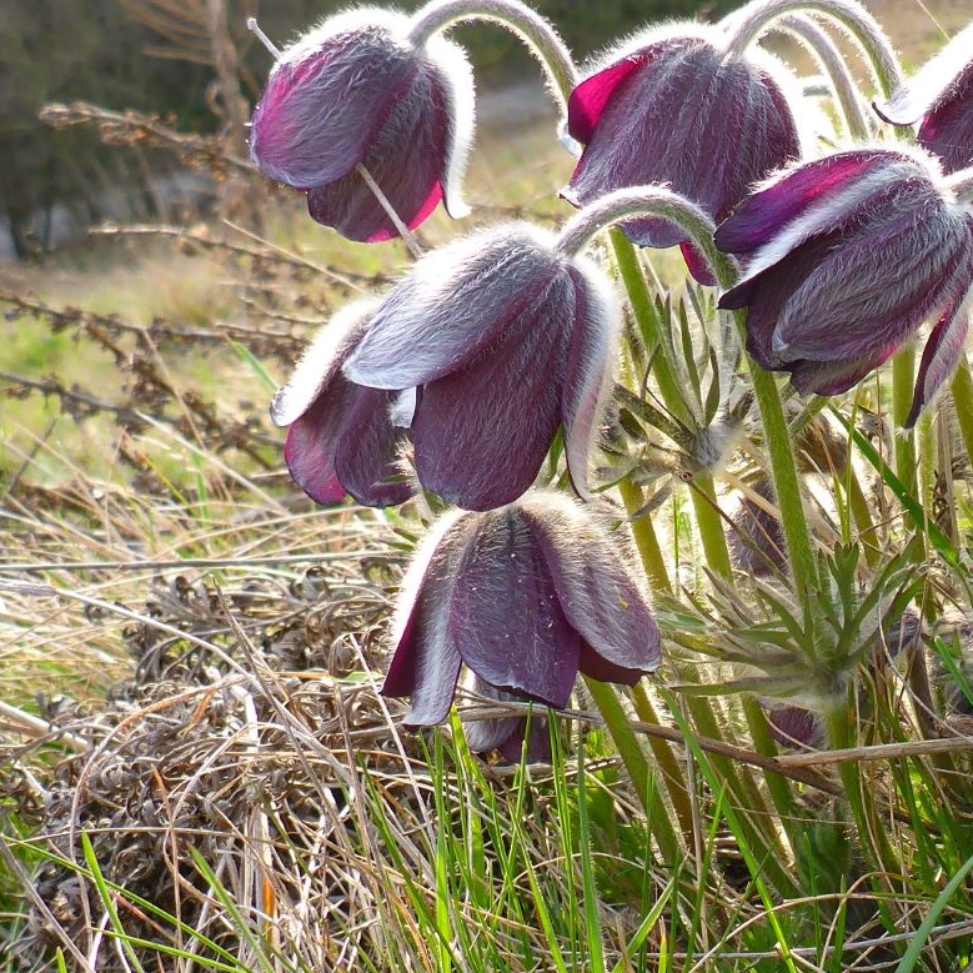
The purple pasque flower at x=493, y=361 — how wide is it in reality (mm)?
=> 33 mm
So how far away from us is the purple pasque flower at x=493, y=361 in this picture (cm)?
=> 28.9 cm
